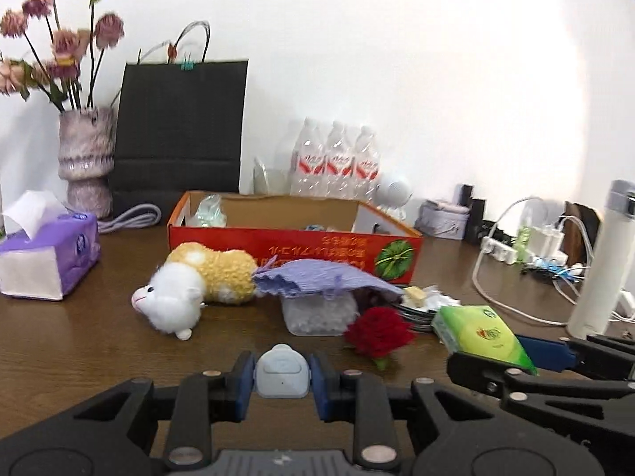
The answer for where the small pale blue gadget at x=282, y=370 is vertically in the image relative to the purple cloth at x=321, y=278 is down.
The way the red cardboard box at x=294, y=247 must go, vertically in the frame, to land at the green tissue pack at x=484, y=334 is down.
toward the purple tissue box at x=48, y=255, the camera-relative depth direction for the small pale blue gadget at x=282, y=370: farther
Pushing the black paper bag at x=180, y=123 to the purple tissue box at x=48, y=255 moves it, in depth from the camera, closer
